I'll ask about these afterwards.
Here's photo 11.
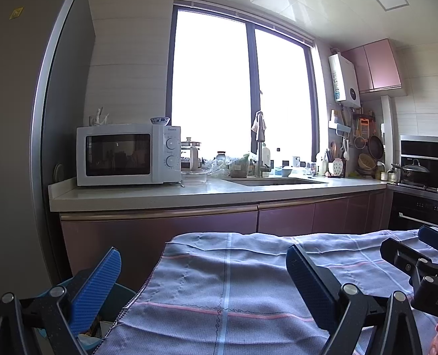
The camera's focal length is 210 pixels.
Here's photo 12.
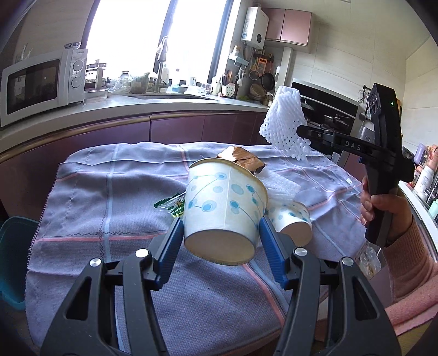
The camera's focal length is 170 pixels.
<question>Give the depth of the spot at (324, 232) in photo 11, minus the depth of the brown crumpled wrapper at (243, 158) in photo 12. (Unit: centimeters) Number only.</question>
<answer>70.4</answer>
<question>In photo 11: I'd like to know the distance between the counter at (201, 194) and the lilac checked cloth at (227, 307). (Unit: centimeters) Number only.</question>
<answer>47.8</answer>
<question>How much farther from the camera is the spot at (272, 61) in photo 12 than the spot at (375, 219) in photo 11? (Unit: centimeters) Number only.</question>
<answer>55.3</answer>
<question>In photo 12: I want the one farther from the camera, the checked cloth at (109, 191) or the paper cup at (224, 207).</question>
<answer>checked cloth</answer>
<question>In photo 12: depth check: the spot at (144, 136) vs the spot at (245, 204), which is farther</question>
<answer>spot at (144, 136)</answer>
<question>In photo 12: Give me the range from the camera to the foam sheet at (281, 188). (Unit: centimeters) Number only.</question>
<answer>25.6</answer>
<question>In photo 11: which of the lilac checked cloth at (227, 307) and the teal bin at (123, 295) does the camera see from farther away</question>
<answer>teal bin</answer>
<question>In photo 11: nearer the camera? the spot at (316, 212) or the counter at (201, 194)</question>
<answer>counter at (201, 194)</answer>
